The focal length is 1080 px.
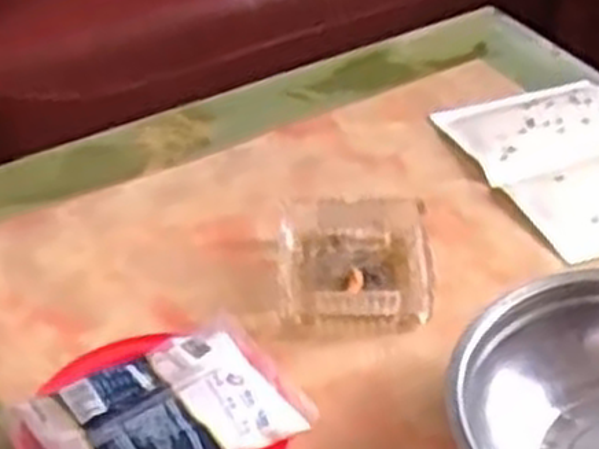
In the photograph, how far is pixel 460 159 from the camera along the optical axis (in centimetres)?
102.2

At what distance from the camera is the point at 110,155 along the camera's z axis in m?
1.026

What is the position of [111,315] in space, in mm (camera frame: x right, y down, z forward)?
(-145, 71, 850)

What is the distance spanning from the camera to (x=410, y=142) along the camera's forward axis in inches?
40.93

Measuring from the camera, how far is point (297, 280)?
2.965 ft

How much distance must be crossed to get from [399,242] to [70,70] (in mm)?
703

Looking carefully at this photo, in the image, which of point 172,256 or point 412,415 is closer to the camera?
point 412,415

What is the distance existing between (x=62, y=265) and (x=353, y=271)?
239mm

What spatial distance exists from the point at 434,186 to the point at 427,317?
20.7 centimetres

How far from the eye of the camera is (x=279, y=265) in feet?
2.977

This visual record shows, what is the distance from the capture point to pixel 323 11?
1.606m

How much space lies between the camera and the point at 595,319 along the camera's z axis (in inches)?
29.83

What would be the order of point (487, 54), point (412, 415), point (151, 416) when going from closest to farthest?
1. point (151, 416)
2. point (412, 415)
3. point (487, 54)

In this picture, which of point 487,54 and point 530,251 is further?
point 487,54

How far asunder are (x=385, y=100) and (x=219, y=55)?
1.538 ft

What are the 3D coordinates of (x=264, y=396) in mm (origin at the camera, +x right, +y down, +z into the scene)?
(-22, 110, 690)

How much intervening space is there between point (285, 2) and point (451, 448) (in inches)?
38.30

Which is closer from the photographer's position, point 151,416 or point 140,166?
point 151,416

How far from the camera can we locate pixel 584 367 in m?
0.760

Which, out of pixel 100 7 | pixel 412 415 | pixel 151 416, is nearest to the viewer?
pixel 151 416

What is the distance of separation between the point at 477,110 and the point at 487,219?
0.164 meters

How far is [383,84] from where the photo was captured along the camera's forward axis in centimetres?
114.2

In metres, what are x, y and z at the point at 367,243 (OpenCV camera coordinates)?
(0.057, 0.017, 0.902)
